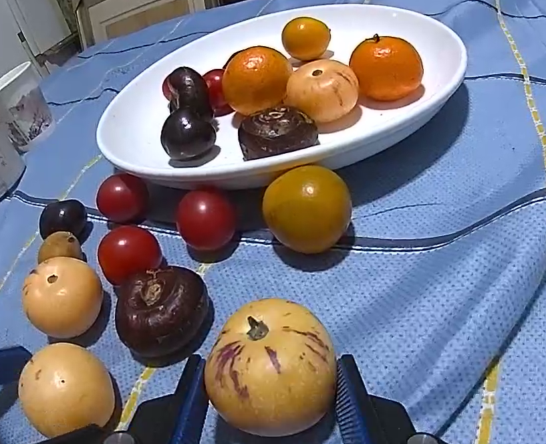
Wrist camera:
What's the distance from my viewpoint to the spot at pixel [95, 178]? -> ~0.287 m
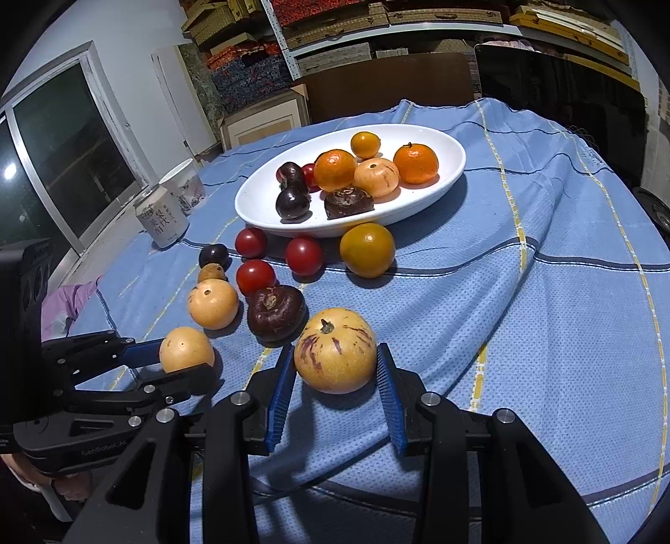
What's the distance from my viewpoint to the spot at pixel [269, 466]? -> ~0.102 m
